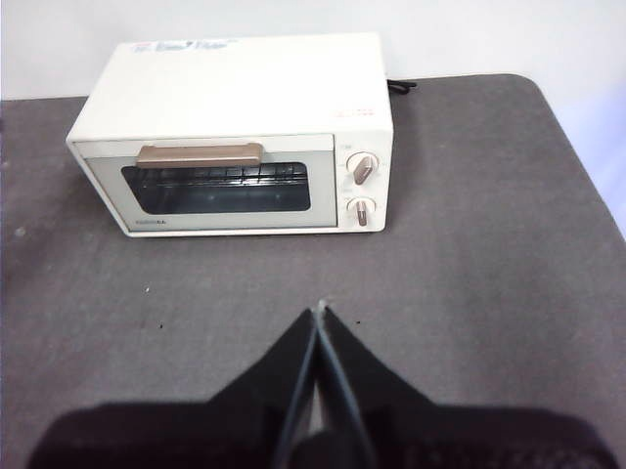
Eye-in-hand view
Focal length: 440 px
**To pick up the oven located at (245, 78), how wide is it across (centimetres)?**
Somewhere near 35.3 centimetres.

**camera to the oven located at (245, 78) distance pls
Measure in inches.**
Its depth is about 21.2 inches.

